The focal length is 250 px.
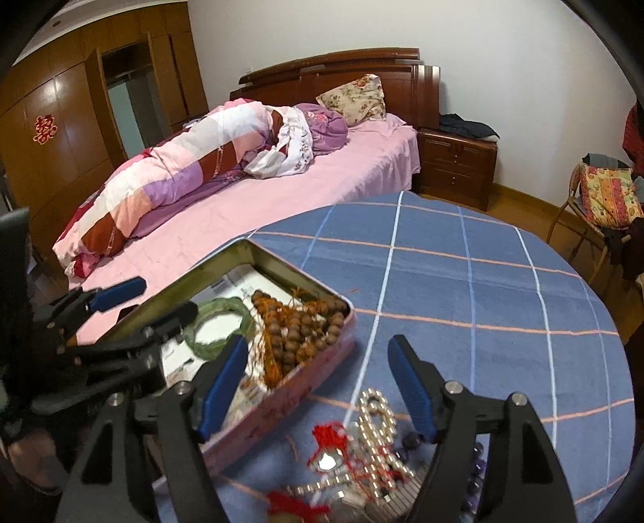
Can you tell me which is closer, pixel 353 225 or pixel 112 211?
pixel 353 225

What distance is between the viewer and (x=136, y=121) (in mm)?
2196

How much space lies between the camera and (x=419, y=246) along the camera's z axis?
26.1cm

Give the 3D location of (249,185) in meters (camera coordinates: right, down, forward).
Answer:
(-0.243, -0.336, 0.862)

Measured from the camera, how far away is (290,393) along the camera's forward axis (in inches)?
5.63

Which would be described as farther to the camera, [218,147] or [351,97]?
[351,97]

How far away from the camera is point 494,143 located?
42.00 inches

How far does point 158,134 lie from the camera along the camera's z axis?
2152 millimetres

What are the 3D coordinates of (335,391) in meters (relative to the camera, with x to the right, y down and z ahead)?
(0.016, 0.087, 0.170)

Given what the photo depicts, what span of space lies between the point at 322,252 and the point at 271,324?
0.144m

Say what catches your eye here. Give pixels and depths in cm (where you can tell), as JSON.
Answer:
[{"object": "red knot", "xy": [330, 435], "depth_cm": 13.7}, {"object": "wooden nightstand", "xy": [455, 161], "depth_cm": 123.3}, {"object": "beads", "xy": [306, 330], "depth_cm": 15.1}, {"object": "round table", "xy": [483, 282], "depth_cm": 21.2}, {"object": "pearl strand", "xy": [374, 414]}]

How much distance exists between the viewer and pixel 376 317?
0.696ft

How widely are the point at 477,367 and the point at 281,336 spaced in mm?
157

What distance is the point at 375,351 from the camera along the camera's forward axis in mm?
189

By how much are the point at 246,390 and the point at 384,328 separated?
12.5 centimetres

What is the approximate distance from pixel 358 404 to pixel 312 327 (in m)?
0.069

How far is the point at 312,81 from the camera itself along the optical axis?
4.937 ft

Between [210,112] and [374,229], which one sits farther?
[210,112]
